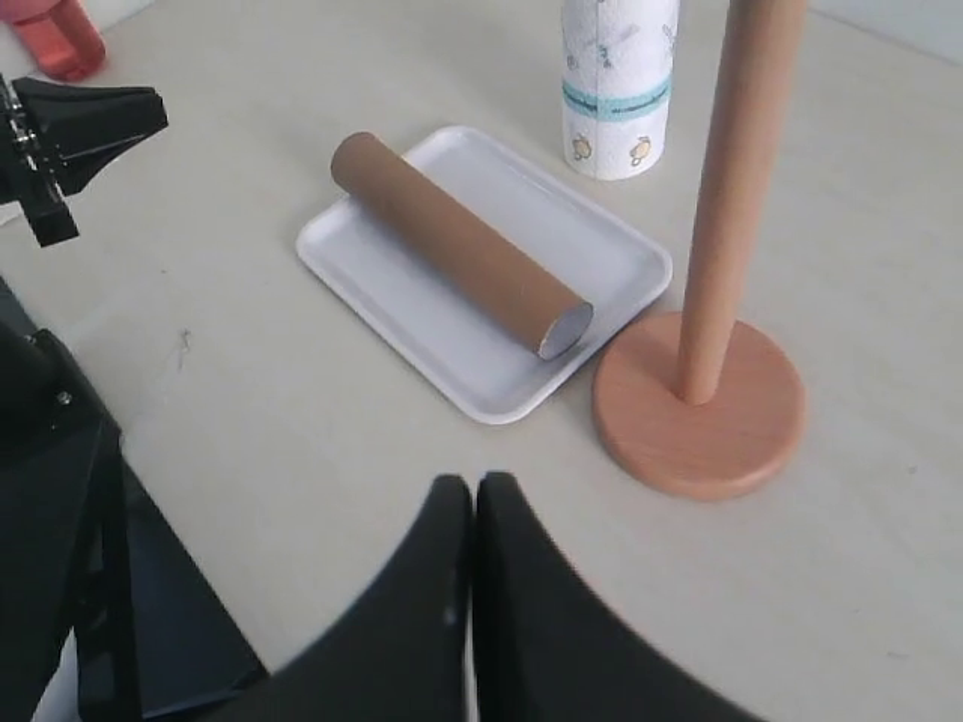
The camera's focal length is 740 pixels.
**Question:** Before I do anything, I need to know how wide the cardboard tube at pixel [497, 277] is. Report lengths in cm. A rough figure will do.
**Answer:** About 5 centimetres.

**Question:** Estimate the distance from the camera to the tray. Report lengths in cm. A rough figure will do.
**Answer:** About 55 centimetres.

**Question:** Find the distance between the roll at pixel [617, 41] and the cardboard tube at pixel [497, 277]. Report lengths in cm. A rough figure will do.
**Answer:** About 18 centimetres.

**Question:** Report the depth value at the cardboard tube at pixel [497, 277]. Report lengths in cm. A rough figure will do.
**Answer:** About 51 centimetres.

